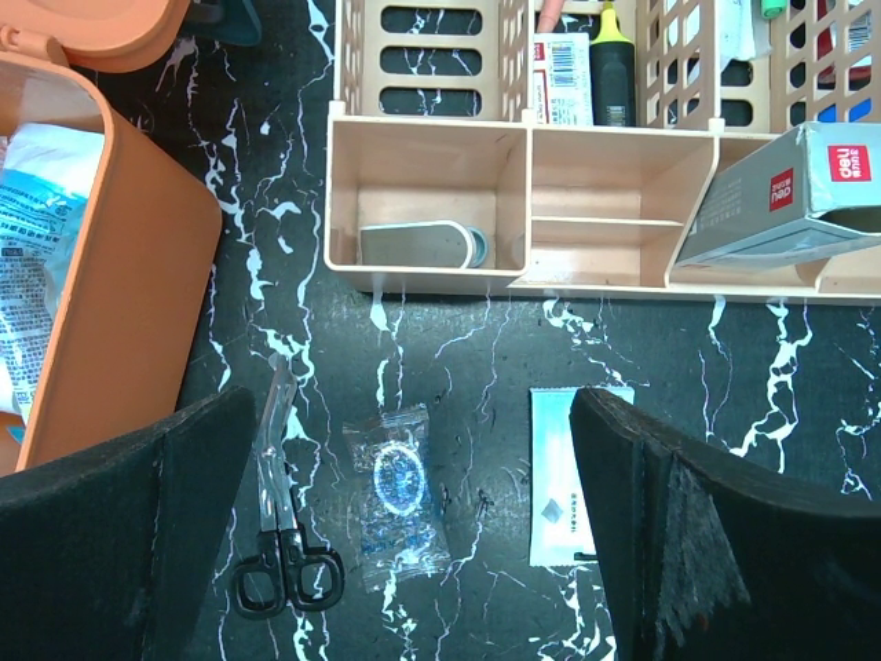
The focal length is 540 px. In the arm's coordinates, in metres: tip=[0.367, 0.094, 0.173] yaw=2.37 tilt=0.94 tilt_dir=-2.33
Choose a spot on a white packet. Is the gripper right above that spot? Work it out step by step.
White packet: at (560, 540)
Going straight down, the gripper lands at: (422, 380)
Offset right in the picture: about 0.079 m
Offset up in the picture: about -0.091 m
Picture right, in the arm's axes = (cos(yaw), sin(yaw)) = (cos(2.37), sin(2.37)) = (-0.717, 0.697)
Picture up, in the arm's axes = (-sin(yaw), cos(yaw)) = (-0.697, -0.717)
Move = offset right * picture right + offset up * picture up = 0.079 * (-0.717, 0.697) + (-0.091) * (-0.697, -0.717) = (0.007, 0.120) m
Goal = tip + move = (0.367, 0.094) + (0.007, 0.120) = (0.374, 0.214) m
Distance to move = sqrt(0.007^2 + 0.120^2) = 0.120 m
Lined up (within 0.02 m)? 0.120 >= 0.02, so no
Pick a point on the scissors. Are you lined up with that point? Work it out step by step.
Scissors: at (282, 557)
Going straight down, the gripper lands at: (422, 380)
Offset right in the picture: about -0.078 m
Offset up in the picture: about -0.099 m
Picture right, in the arm's axes = (cos(yaw), sin(yaw)) = (cos(2.37), sin(2.37)) = (-0.717, 0.697)
Picture up, in the arm's axes = (-sin(yaw), cos(yaw)) = (-0.697, -0.717)
Move = offset right * picture right + offset up * picture up = -0.078 * (-0.717, 0.697) + (-0.099) * (-0.697, -0.717) = (0.125, 0.017) m
Goal = tip + move = (0.367, 0.094) + (0.125, 0.017) = (0.492, 0.111) m
Distance to move = sqrt(0.125^2 + 0.017^2) = 0.126 m
Lined up (within 0.02 m)? 0.126 >= 0.02, so no
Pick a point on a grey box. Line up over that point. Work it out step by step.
Grey box: at (800, 200)
Going straight down, the gripper lands at: (422, 380)
Offset right in the picture: about 0.127 m
Offset up in the picture: about 0.064 m
Picture right, in the arm's axes = (cos(yaw), sin(yaw)) = (cos(2.37), sin(2.37)) = (-0.717, 0.697)
Picture up, in the arm's axes = (-sin(yaw), cos(yaw)) = (-0.697, -0.717)
Move = offset right * picture right + offset up * picture up = 0.127 * (-0.717, 0.697) + 0.064 * (-0.697, -0.717) = (-0.136, 0.043) m
Goal = tip + move = (0.367, 0.094) + (-0.136, 0.043) = (0.231, 0.137) m
Distance to move = sqrt((-0.136)^2 + 0.043^2) = 0.143 m
Already lined up (within 0.02 m)? 0.143 >= 0.02, so no
